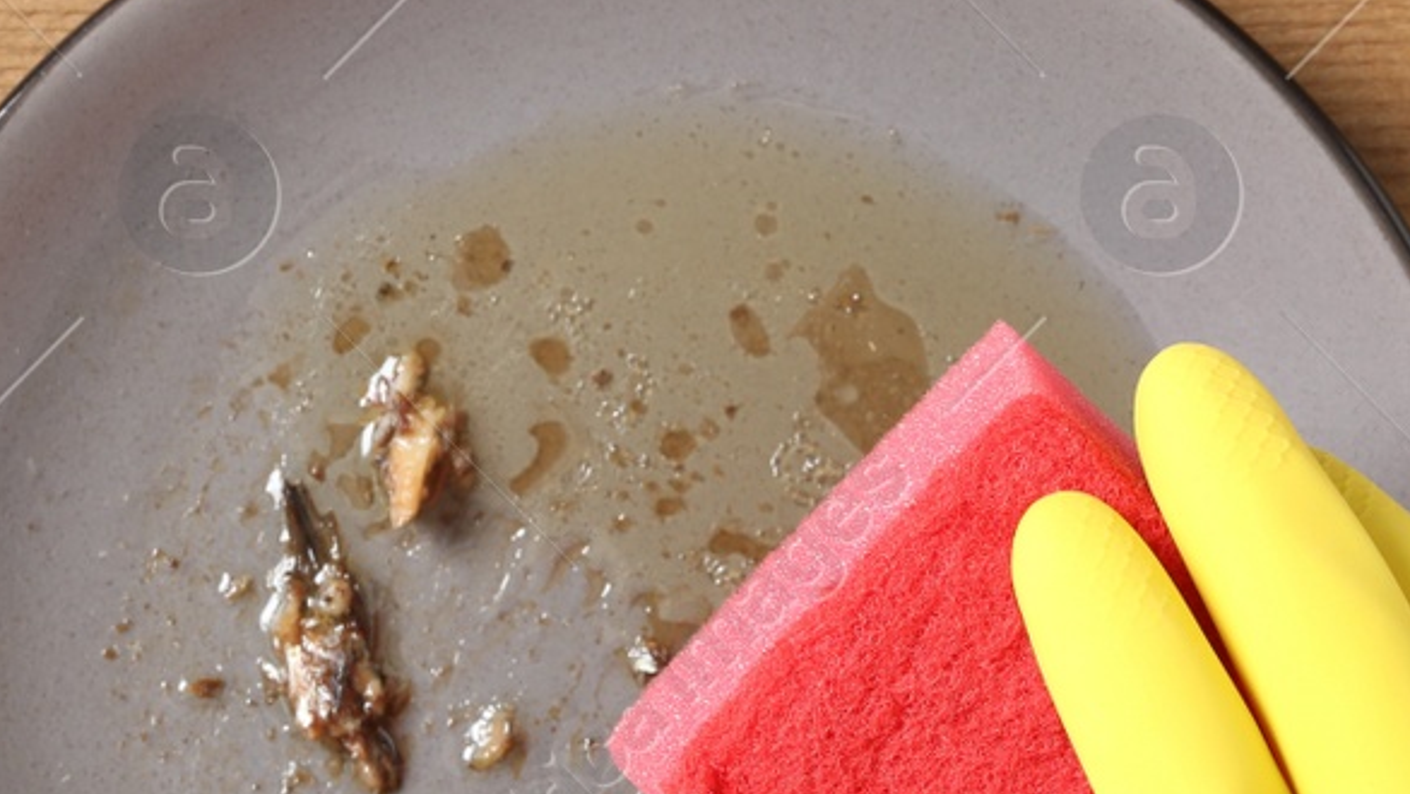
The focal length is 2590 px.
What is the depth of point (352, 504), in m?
0.31
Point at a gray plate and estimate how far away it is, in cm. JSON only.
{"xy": [634, 415], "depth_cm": 31.1}
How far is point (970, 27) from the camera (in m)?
0.31
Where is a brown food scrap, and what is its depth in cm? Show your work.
Location: (328, 643)
Endpoints: (277, 472), (374, 787)
Apparent size = sqrt((374 - 277)**2 + (787 - 472)**2) = 330 px
Real size ~ 3.9 cm
Distance from the camera = focal length * real size / apparent size = 2590 * 3.9 / 330 = 30.6 cm
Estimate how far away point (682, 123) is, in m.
0.31
